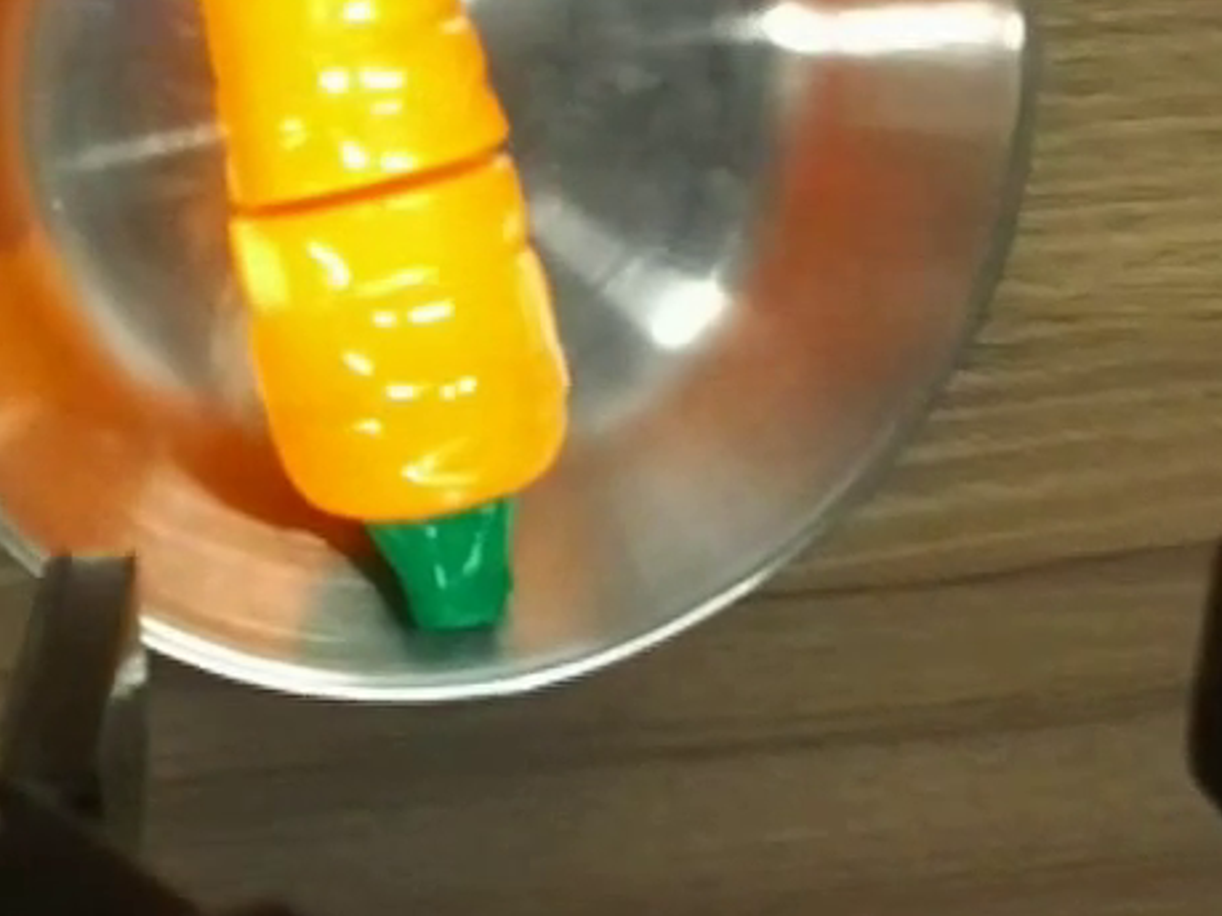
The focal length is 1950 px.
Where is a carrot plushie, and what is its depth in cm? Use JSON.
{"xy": [392, 283], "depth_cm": 21.1}
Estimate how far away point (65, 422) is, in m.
0.233
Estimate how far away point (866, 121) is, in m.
0.242
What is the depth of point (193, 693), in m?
0.262
